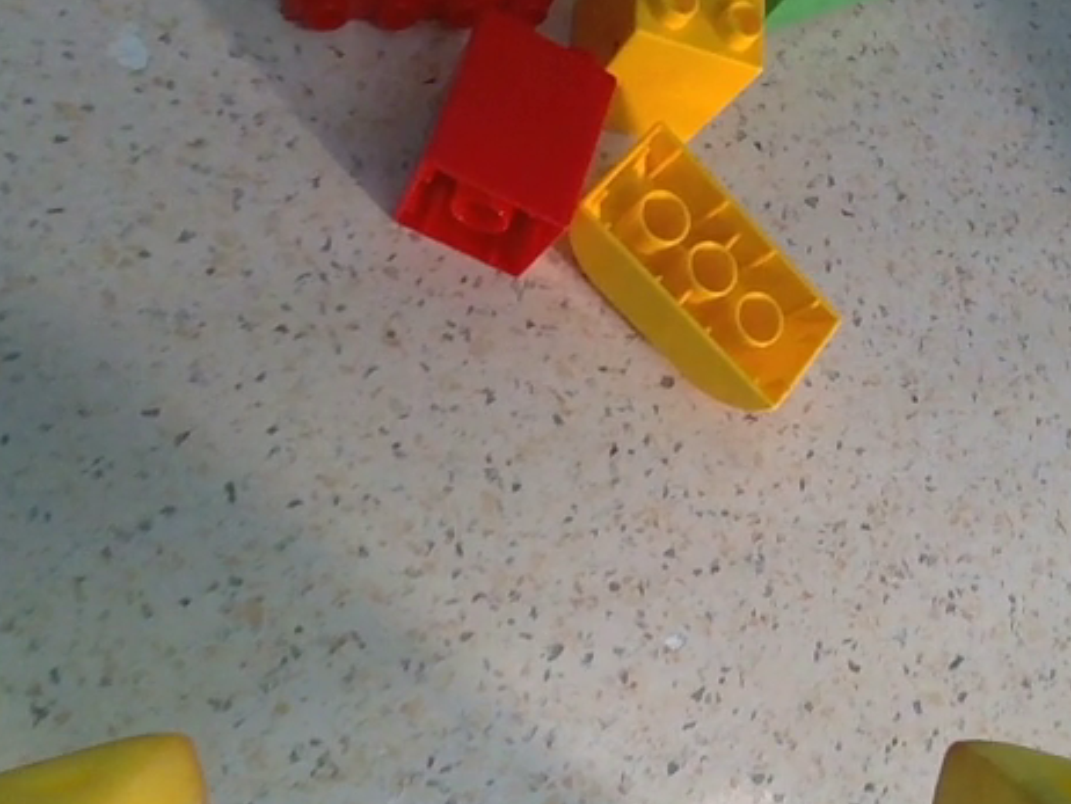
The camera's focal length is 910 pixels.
In the camera image, which way does the gripper travel when it goes straight from the yellow brick at (715,276) over to the red brick at (511,142): right or left?
(a) left (b) right
=> a
Reading the picture downward from its upper edge, which comes last, the yellow brick at (715,276) or the red brick at (511,142)?
(a) the yellow brick (b) the red brick
=> a
If I crop a thin strip at a time from the right side, which of the red brick at (511,142) or the yellow brick at (715,276) stays in the picture longer?
(a) the red brick (b) the yellow brick
=> a
